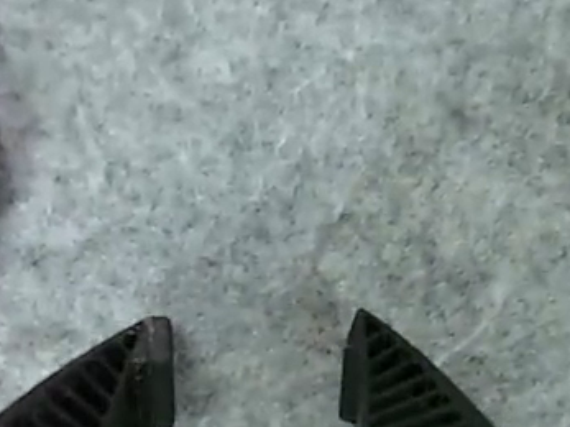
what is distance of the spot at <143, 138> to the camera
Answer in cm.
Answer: approx. 11.8 centimeters
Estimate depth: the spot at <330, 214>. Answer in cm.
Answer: approx. 12.5 centimeters
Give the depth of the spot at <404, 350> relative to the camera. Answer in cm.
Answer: approx. 11.3 centimeters
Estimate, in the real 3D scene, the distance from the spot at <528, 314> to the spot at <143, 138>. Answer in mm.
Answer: approx. 72 millimeters
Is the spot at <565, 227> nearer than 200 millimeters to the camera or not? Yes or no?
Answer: yes
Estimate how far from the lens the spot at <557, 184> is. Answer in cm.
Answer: approx. 13.0 centimeters
